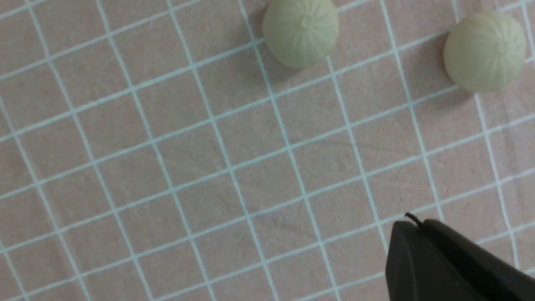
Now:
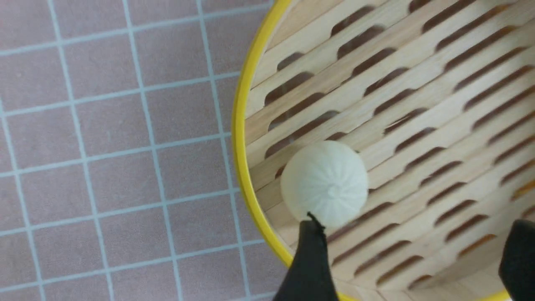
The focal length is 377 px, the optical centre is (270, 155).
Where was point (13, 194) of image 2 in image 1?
out of view
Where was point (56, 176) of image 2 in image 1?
out of view
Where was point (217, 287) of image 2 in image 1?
out of view
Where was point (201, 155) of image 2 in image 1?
out of view
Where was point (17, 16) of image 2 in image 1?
out of view
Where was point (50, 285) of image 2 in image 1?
out of view
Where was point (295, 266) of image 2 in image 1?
on the gripper
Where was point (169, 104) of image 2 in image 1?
out of view
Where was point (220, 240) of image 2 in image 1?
out of view
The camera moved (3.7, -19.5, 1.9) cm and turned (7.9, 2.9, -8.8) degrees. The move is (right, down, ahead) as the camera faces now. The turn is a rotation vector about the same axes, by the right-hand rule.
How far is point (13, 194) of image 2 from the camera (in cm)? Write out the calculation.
In image 1: out of view, so can't triangulate
Depth by eye ≈ 26.1 cm
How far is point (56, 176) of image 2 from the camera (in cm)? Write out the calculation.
In image 1: out of view, so can't triangulate
Depth by eye ≈ 26.2 cm
